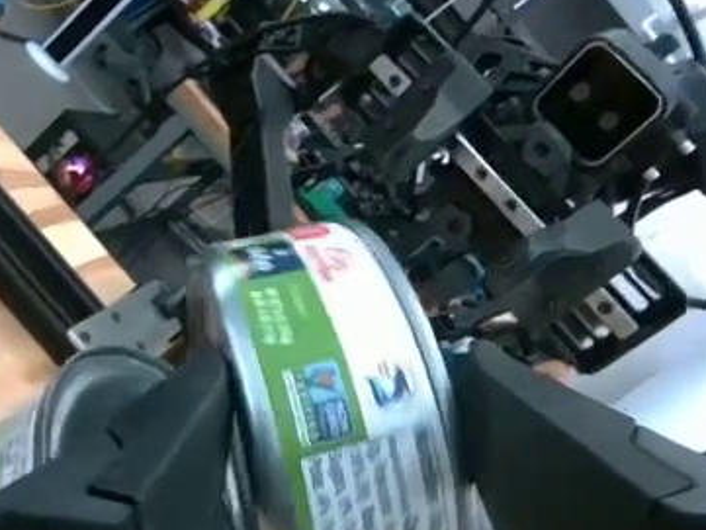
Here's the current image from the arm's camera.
<question>Would you say the surface at (178, 349) lies more than 22 cm from where the camera is?</question>
<answer>yes</answer>
<question>Okay, the surface at (550, 298) versus the surface at (669, 403): which one's closer to the camera? Answer in a sentence.</question>
<answer>Between the surface at (669, 403) and the surface at (550, 298), the nearer to the camera turns out to be the surface at (550, 298).</answer>
<question>For this photo, is the surface at (112, 18) or the surface at (151, 442) closer to the camera? Answer in a sentence.</question>
<answer>Weighing the surface at (112, 18) against the surface at (151, 442) for camera distance, the nearer is the surface at (151, 442).</answer>
<question>Let me know the depth of the surface at (519, 178). Answer in a sentence.</question>
<answer>The distance from the camera to the surface at (519, 178) is 31.2 cm.</answer>
<question>What's the camera depth reading for the surface at (85, 59)? Answer in a sentence.</question>
<answer>The image puts the surface at (85, 59) at a depth of 366.3 cm.</answer>
<question>How much is the distance from the surface at (519, 178) to the surface at (669, 403)? Answer in a sentence.</question>
<answer>The surface at (519, 178) and the surface at (669, 403) are 389.7 cm apart.</answer>
